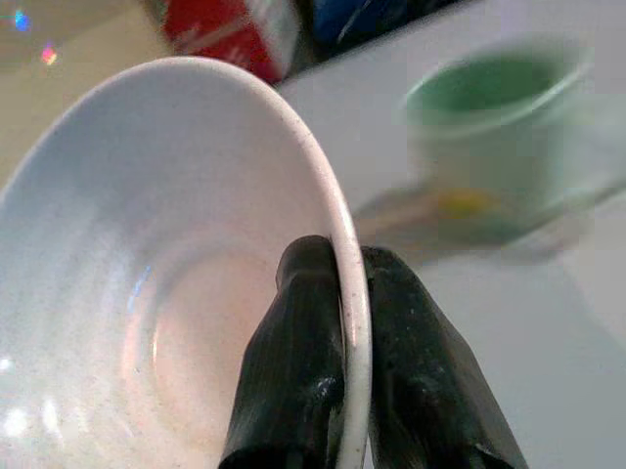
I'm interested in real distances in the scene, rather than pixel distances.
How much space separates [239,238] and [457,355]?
0.313 feet

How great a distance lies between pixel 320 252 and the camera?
7.7 cm

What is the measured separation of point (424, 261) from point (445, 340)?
191 millimetres

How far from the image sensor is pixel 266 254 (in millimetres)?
133

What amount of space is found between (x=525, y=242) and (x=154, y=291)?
195mm

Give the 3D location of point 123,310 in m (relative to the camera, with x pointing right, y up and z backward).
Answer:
(-0.074, -0.031, -0.157)

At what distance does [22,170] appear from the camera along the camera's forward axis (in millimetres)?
138

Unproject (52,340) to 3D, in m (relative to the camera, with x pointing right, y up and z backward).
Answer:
(-0.098, -0.041, -0.151)

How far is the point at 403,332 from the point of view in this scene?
0.203ft

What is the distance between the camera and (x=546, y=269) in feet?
0.68

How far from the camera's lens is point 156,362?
15.0 cm

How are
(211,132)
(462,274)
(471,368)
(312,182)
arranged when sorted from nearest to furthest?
(471,368), (312,182), (211,132), (462,274)

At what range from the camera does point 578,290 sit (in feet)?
0.63

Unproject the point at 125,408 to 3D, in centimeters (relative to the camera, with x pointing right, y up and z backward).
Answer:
(-6.8, -6.5, -14.5)

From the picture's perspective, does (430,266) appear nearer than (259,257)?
No

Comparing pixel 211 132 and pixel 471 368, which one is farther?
pixel 211 132

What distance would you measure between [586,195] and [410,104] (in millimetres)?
115

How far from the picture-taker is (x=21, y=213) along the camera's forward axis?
5.60 inches

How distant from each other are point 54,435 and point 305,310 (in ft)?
0.43

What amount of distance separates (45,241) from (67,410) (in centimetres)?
6.3

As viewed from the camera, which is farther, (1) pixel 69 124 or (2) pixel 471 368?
(1) pixel 69 124

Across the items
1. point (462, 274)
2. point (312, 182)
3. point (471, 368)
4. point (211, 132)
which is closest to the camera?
point (471, 368)

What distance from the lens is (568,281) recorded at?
0.20 m
